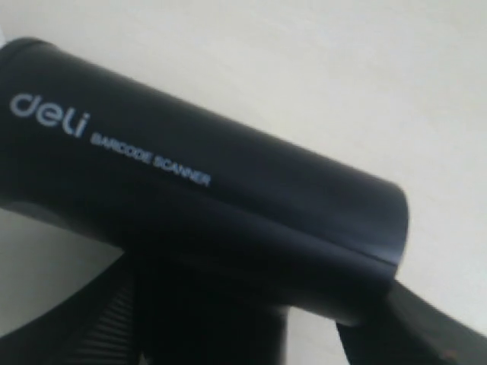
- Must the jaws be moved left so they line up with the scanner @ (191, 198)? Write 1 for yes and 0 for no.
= 1
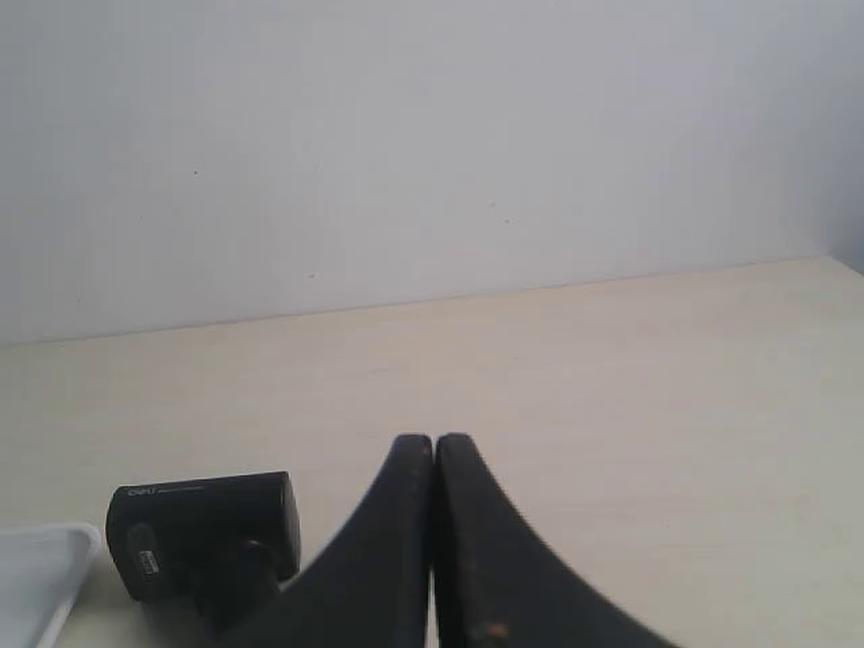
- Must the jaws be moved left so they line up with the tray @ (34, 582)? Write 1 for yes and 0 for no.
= 1
